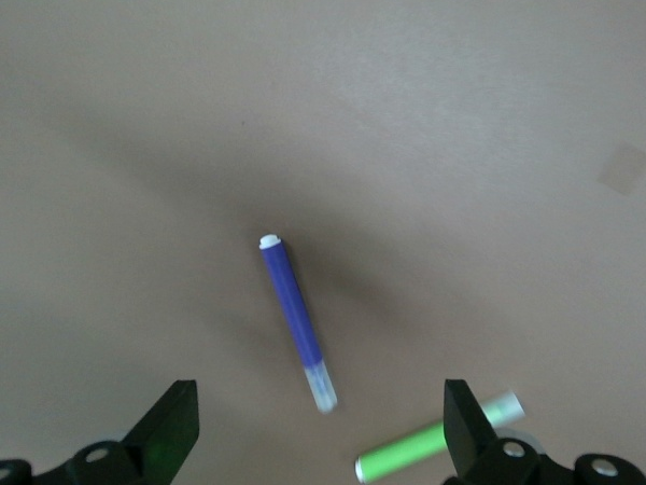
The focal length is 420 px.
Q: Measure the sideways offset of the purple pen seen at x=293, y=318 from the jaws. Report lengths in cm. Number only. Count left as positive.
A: +2.7
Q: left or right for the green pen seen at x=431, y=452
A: right
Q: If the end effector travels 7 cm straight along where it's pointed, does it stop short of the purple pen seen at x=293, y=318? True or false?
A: true
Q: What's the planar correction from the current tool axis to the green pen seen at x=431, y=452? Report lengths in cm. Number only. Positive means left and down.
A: -7.1, +11.1
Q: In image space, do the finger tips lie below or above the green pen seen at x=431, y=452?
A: above
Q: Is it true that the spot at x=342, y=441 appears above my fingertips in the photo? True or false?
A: false
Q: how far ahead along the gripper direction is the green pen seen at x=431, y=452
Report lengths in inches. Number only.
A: 5.1
